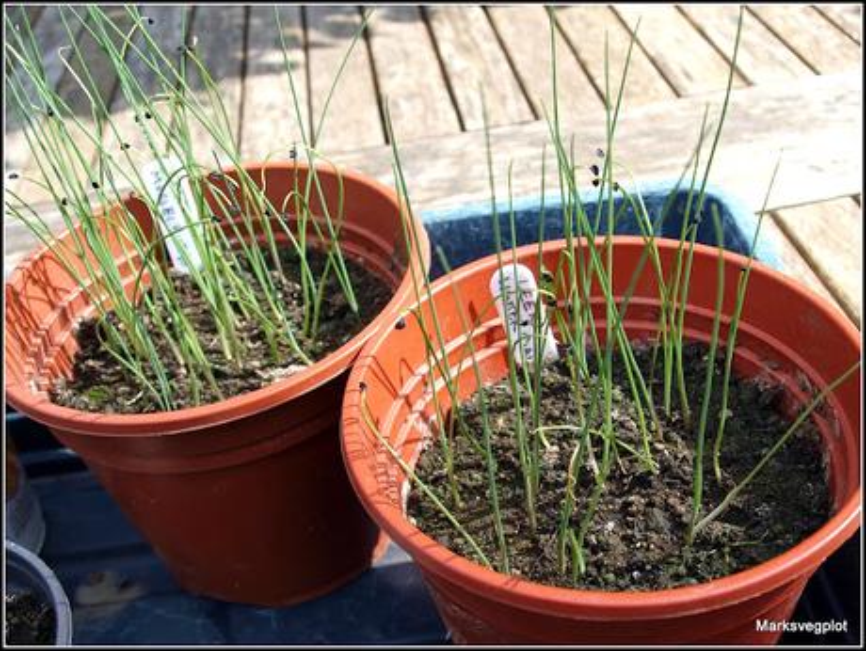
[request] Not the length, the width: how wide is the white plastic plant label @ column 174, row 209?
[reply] 1.4 cm
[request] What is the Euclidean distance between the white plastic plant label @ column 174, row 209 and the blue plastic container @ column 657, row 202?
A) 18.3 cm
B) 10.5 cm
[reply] A) 18.3 cm
